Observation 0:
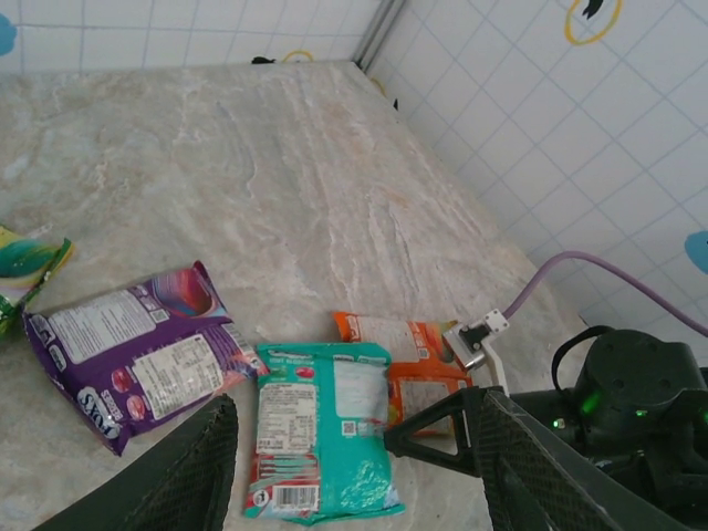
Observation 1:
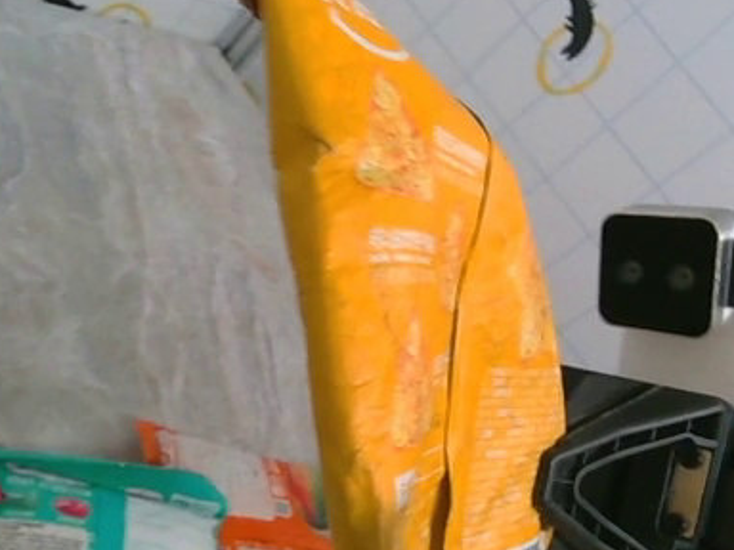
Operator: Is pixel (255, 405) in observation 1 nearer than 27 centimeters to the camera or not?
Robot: no
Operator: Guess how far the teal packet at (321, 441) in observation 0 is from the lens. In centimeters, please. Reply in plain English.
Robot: Roughly 36.5 centimeters.
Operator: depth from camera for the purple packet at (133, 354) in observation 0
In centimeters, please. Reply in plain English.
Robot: I'd estimate 32.5 centimeters.
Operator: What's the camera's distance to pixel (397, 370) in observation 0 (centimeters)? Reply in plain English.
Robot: Depth: 44.8 centimeters.
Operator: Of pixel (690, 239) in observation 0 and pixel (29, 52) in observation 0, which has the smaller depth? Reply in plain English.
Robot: It looks like pixel (29, 52) in observation 0 is nearer.
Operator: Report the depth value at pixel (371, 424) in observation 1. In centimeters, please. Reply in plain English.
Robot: It's about 9.4 centimeters away.
